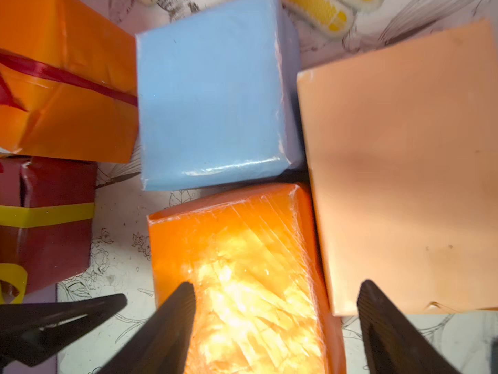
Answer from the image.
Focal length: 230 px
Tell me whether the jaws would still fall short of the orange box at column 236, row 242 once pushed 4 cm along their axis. Yes.
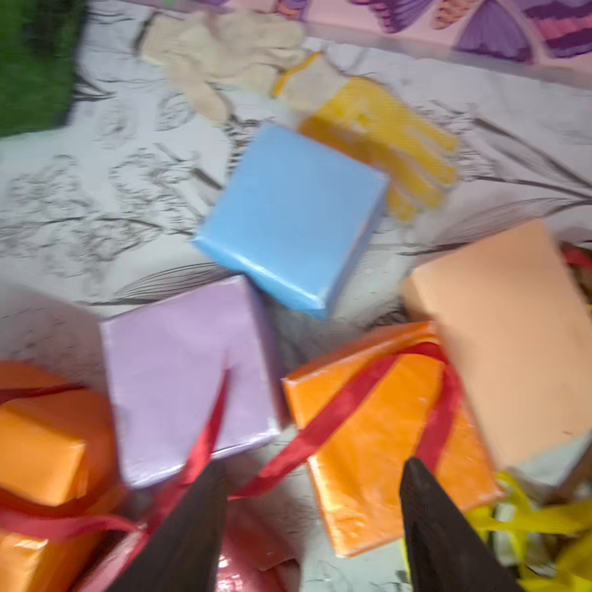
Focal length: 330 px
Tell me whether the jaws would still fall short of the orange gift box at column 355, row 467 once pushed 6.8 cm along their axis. Yes.
